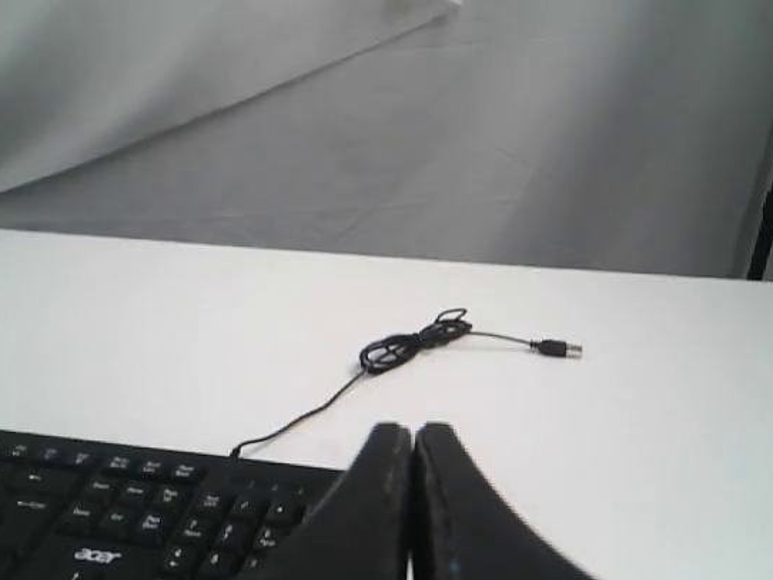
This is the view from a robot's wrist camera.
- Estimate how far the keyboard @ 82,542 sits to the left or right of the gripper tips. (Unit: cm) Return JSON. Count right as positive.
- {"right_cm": -15.3}
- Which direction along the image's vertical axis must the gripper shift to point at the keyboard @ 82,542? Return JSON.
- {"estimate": "down"}
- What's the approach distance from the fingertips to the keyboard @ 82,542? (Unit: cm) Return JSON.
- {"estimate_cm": 18.1}
